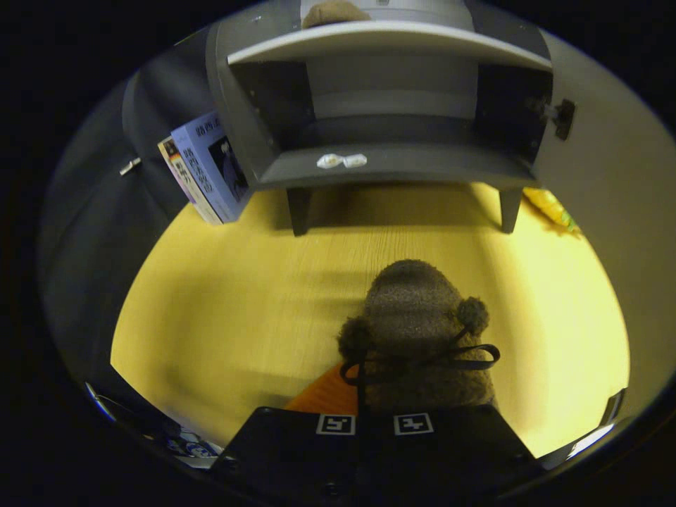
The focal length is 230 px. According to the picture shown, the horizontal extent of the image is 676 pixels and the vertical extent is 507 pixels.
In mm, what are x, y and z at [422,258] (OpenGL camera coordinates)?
(108, -6, -281)

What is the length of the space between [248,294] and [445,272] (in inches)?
10.34

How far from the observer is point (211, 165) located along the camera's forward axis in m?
0.34

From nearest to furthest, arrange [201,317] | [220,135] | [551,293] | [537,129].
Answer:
[537,129] < [551,293] < [201,317] < [220,135]

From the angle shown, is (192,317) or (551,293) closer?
(551,293)

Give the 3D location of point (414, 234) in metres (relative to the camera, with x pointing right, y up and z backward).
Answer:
(0.106, 0.031, -0.309)

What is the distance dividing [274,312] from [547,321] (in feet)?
1.12

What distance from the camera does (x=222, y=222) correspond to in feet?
1.39

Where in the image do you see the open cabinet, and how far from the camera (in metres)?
(398, 165), 0.222 metres

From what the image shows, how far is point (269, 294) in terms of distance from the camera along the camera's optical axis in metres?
0.29

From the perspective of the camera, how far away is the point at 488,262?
0.25 metres

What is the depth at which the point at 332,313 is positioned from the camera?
257mm

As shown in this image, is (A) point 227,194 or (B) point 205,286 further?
(A) point 227,194

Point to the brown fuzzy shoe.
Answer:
[421,331]

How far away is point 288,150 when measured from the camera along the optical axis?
0.31 meters

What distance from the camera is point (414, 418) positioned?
60 millimetres

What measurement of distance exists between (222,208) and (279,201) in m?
0.12

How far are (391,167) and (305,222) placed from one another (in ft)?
0.56

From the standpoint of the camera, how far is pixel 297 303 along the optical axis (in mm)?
275
